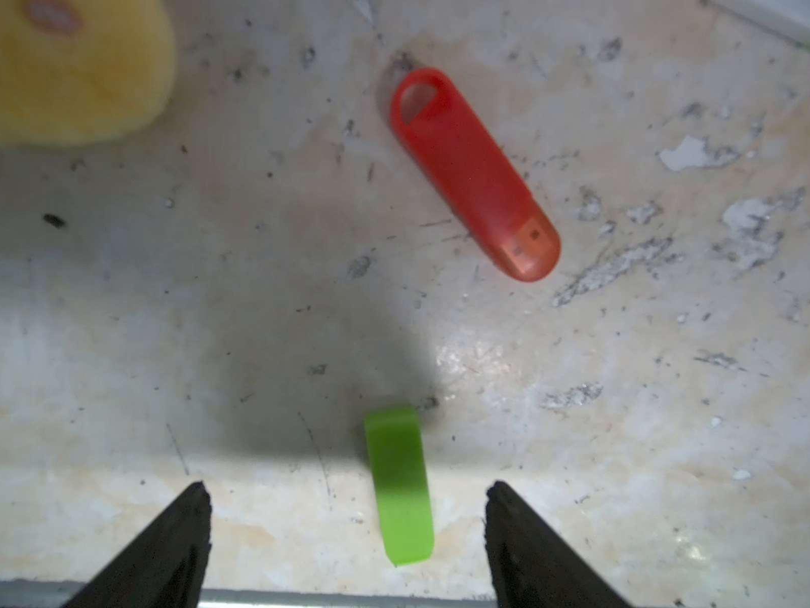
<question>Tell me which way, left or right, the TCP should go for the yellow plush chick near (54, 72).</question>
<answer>left</answer>
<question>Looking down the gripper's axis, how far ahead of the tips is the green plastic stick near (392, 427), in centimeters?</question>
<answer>about 2.0 cm</answer>
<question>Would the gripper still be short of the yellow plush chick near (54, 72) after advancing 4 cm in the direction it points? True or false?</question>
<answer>false</answer>
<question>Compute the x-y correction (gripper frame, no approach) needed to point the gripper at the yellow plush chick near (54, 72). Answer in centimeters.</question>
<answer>6.1 cm left / 9.6 cm up</answer>
